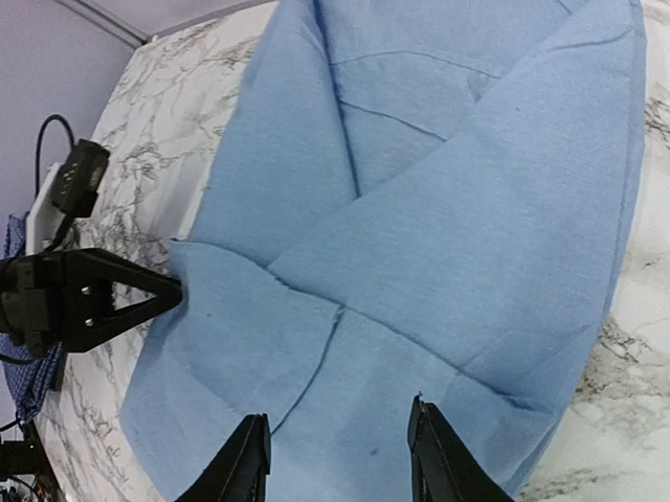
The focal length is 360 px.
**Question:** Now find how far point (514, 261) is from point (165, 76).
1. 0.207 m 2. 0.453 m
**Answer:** 2

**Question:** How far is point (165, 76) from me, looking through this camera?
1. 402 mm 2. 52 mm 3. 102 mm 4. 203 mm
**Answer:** 1

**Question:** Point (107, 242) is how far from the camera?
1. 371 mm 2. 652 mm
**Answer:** 1

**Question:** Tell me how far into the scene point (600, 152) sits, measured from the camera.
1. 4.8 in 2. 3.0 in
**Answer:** 1

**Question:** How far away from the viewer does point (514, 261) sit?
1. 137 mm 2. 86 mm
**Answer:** 1

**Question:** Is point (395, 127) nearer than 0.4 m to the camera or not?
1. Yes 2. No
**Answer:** 1

